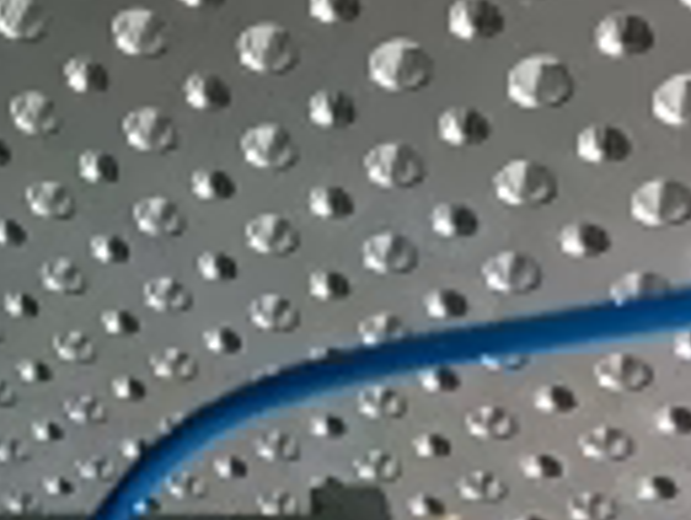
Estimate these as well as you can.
Prompt: Does the camera see the spot at pixel (88, 452) at a greater distance than the spot at pixel (227, 24)? True or false?
Response: true

Prompt: Tell me the distance from the viewpoint to the spot at pixel (506, 286). (in centimetres) No need to be exact. Reply in plain English.
Response: The range from the camera to the spot at pixel (506, 286) is 27 centimetres.

Prompt: What distance separates the spot at pixel (24, 8) from the camera in centimetres? No need to be exact. Reply in plain English.
Response: From where the picture was taken, the spot at pixel (24, 8) is about 25 centimetres away.

Prompt: How far does the spot at pixel (474, 2) lie from the point of view of this shot in centimetres? No need to be exact. Reply in plain English.
Response: The photo places the spot at pixel (474, 2) at a depth of 24 centimetres.

